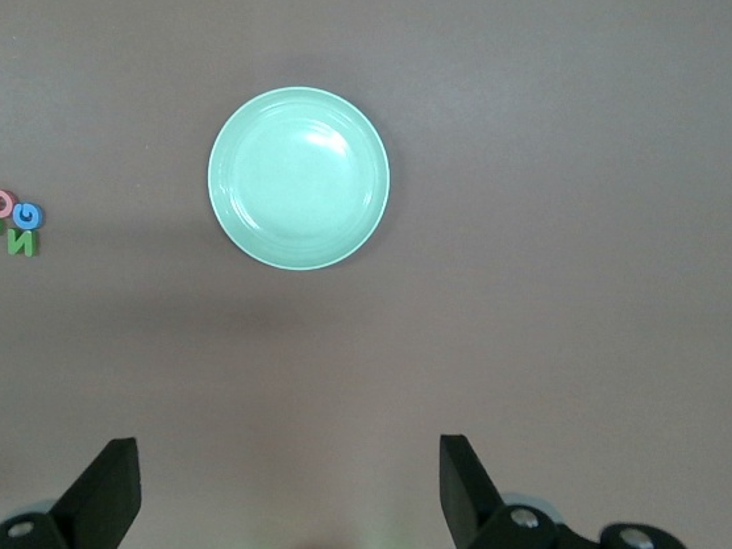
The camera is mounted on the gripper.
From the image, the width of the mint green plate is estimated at 7.8 inches.
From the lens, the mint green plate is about 22.6 inches away.
